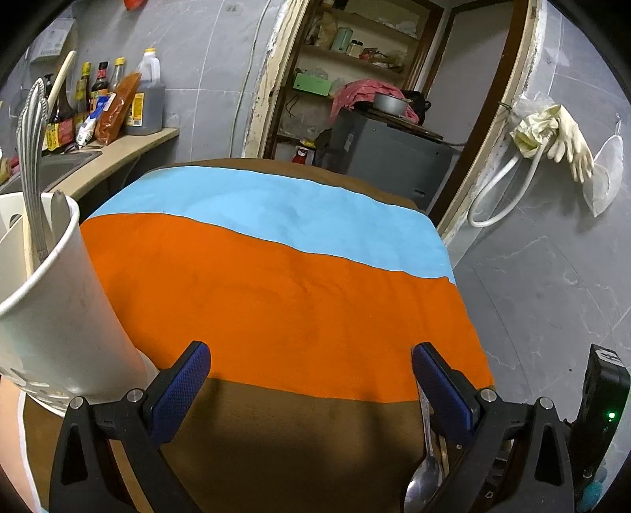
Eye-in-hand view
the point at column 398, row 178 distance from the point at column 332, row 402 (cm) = 108
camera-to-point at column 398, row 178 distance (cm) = 101
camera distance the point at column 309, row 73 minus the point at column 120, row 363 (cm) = 128
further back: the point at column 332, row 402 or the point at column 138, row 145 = point at column 138, row 145
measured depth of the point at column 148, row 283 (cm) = 17
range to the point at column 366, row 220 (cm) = 33
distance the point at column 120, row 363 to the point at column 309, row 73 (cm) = 200
